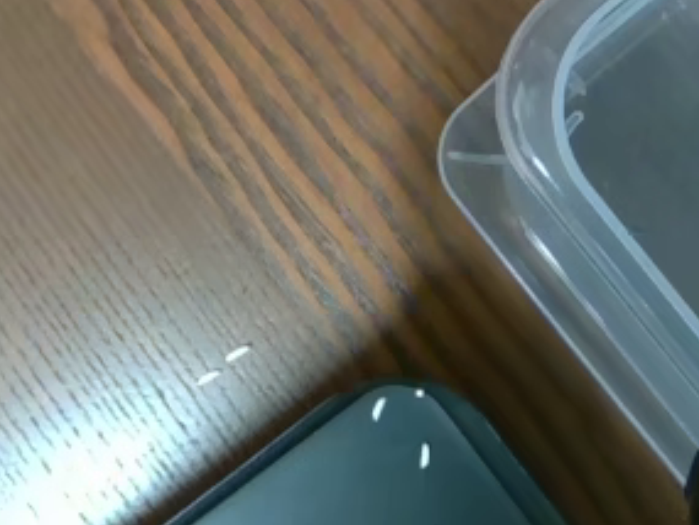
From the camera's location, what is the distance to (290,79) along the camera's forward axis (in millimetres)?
222

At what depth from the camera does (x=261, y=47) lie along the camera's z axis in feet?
0.730

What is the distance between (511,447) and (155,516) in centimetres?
10.0

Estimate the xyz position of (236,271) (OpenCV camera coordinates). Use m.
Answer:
(-0.032, 0.002, 0.224)

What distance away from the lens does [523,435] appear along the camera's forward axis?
0.727 feet

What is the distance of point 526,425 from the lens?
222 mm

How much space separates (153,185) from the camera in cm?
22.4

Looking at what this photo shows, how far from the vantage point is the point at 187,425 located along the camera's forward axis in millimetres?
225

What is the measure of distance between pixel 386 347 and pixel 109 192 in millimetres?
90

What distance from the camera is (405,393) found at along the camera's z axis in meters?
0.220

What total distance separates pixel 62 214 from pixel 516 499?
5.85 inches

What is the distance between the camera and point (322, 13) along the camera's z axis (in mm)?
222

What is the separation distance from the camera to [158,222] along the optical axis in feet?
0.737

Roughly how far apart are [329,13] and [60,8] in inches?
3.11

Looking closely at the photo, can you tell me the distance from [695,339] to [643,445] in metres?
0.032

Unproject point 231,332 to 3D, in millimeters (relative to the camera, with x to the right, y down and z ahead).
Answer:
(-33, 19, 224)

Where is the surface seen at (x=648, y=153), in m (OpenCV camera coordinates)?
(0.081, -0.030, 0.218)
